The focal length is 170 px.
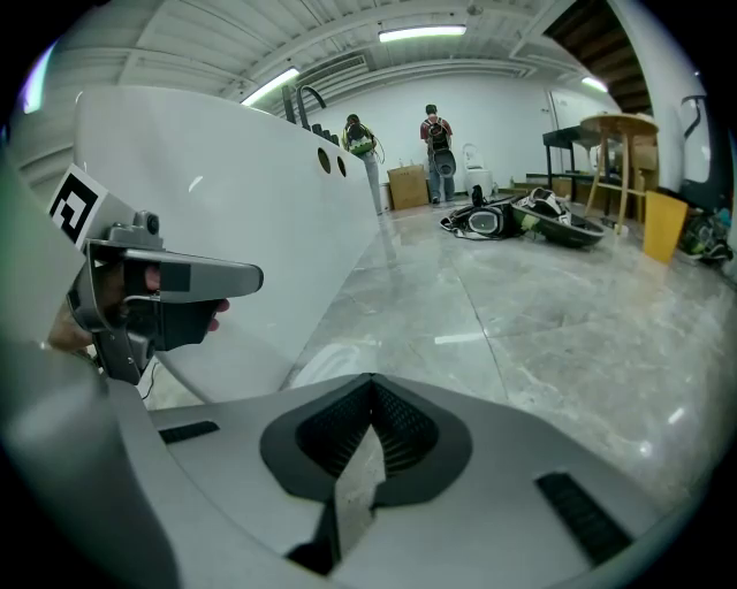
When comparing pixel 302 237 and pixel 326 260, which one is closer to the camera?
pixel 302 237

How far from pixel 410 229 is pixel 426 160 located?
2044 millimetres

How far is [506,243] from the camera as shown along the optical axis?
1.980 feet

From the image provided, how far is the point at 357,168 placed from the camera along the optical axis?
95.5 centimetres

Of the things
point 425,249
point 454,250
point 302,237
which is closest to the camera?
point 302,237

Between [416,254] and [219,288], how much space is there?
686 millimetres

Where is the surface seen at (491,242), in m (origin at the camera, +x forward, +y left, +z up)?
(0.646, -0.515, 0.202)

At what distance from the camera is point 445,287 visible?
1.503ft

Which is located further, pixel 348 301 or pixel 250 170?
pixel 348 301

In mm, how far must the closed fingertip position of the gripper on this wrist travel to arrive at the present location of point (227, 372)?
246

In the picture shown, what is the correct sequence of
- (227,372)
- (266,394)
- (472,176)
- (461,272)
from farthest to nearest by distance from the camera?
(472,176) > (461,272) > (266,394) > (227,372)

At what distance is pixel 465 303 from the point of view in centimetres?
37.8

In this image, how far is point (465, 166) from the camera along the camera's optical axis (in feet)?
7.386

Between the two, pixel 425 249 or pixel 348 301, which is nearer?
pixel 348 301

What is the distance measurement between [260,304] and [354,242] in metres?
0.565

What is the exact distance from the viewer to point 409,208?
225.9 centimetres

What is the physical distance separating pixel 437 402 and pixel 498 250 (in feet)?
2.298

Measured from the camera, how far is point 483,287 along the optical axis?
411 mm

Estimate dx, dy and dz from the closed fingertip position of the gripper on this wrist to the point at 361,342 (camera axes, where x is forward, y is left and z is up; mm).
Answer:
(254, 14, -60)

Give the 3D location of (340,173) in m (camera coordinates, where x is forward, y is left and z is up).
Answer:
(0.700, 0.138, 0.528)

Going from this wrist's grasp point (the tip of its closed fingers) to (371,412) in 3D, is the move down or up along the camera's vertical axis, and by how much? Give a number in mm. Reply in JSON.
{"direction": "down", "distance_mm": 26}

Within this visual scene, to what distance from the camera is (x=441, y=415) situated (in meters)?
0.061

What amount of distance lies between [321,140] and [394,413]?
82.3cm

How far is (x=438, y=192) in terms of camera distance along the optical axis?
217.7 centimetres

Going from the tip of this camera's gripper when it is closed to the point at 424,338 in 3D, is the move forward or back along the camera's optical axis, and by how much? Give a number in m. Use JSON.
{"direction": "forward", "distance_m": 0.218}

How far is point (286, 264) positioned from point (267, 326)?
0.145 m

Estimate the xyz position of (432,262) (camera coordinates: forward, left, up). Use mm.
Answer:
(607, -223, 96)
